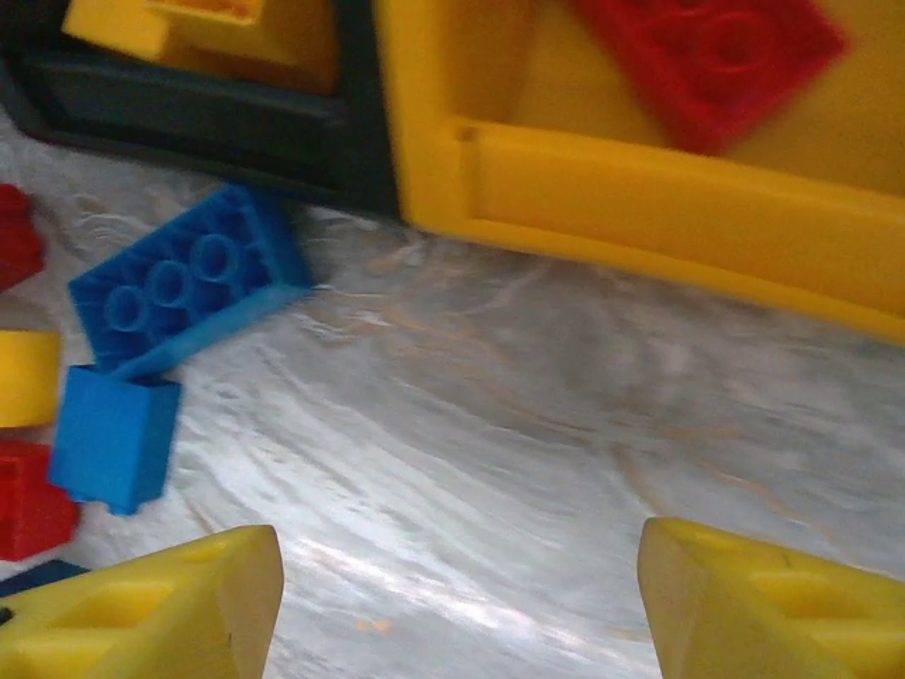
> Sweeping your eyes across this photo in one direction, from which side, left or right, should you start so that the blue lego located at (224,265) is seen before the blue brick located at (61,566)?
right
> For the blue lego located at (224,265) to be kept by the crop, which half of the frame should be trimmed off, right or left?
right
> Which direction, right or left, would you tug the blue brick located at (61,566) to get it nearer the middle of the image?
right
